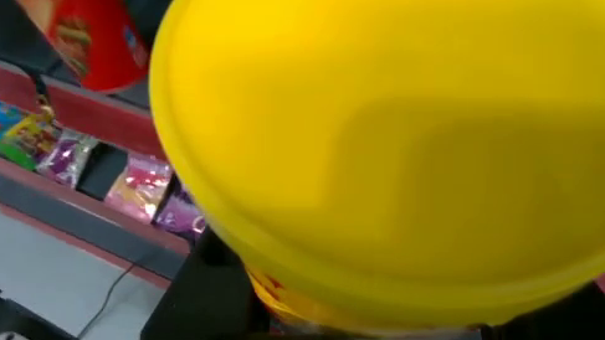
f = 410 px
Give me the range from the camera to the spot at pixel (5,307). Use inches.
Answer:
Its depth is about 17.4 inches.
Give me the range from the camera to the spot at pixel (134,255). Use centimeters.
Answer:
Somewhere near 115.6 centimeters.
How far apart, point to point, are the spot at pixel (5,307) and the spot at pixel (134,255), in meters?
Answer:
About 0.735 meters.
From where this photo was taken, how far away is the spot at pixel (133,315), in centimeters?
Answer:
118.1 centimeters from the camera.
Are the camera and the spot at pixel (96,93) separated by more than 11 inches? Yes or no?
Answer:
Yes
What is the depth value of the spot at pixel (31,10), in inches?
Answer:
Around 11.3 inches.
